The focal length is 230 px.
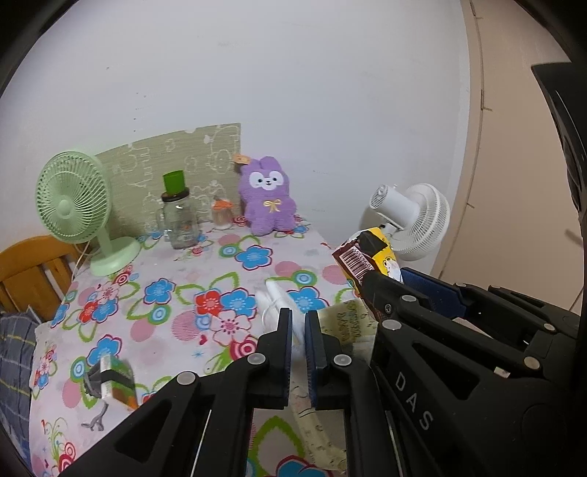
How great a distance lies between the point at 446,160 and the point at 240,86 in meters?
0.952

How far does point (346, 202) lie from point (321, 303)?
51.7cm

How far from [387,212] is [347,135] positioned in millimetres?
285

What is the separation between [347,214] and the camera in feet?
2.695

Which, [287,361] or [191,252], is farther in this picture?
[191,252]

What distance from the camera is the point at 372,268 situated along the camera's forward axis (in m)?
0.133

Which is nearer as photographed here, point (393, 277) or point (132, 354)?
point (393, 277)

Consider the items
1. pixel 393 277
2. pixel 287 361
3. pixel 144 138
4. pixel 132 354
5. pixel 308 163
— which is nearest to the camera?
pixel 287 361

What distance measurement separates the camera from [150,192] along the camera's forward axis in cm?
53.3

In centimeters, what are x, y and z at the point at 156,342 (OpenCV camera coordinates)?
(-22.2, 13.6, 29.2)

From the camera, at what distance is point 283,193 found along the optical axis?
1.872 feet

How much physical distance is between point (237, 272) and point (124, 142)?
49.0cm

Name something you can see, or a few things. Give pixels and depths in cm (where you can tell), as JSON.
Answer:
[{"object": "green desk fan", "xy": [73, 209]}, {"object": "small orange-lidded jar", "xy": [222, 213], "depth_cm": 56.7}, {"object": "wooden chair", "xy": [32, 272]}, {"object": "purple plush bunny", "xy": [268, 200], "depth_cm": 54.9}, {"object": "white face mask", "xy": [273, 298]}, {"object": "floral tablecloth", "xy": [165, 294], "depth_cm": 38.2}]

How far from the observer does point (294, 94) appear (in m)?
0.528

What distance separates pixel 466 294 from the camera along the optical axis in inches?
4.01

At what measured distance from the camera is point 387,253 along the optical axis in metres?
0.138

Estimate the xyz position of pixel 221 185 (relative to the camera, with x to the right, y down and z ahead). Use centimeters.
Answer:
(-21.5, -20.7, 60.9)

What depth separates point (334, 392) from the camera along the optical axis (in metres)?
0.063
